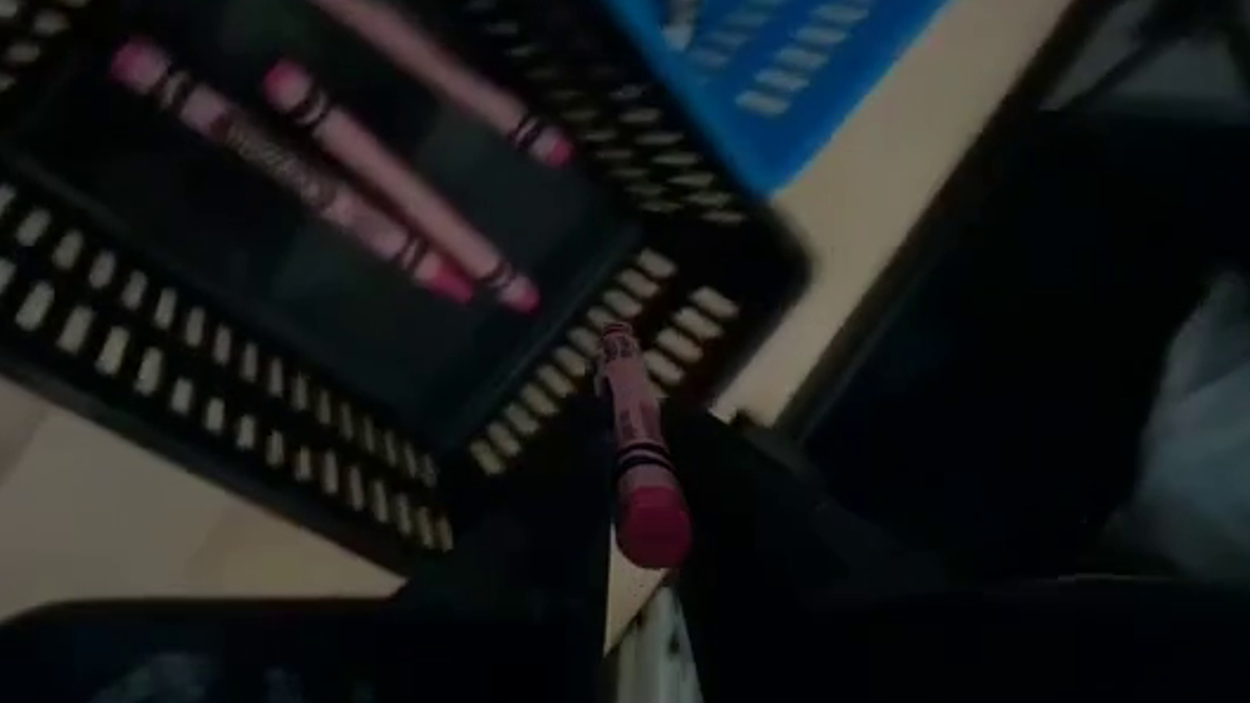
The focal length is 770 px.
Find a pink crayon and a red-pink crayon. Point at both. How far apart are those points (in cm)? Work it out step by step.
Pink crayon: at (294, 93), depth: about 16.1 cm
Red-pink crayon: at (183, 95), depth: about 15.5 cm
Offset in the image plane: about 2.0 cm
Depth offset = 16.1 - 15.5 = 0.6 cm
Distance = sqrt(offset in the image plane^2 + depth offset^2) = sqrt(2.0^2 + 0.6^2) = 2.1 cm
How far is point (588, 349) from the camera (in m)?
0.20
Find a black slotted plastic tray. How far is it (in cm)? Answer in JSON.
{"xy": [41, 230], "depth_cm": 14.1}
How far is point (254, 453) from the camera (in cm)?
14.3
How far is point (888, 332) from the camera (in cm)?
27.9
